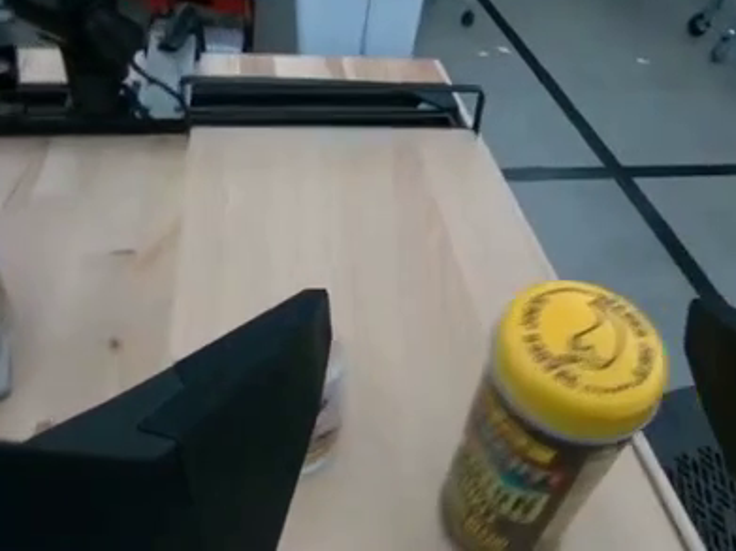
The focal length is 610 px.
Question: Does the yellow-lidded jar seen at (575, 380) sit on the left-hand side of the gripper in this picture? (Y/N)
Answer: N

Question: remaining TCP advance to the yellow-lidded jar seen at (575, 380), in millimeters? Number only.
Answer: 38

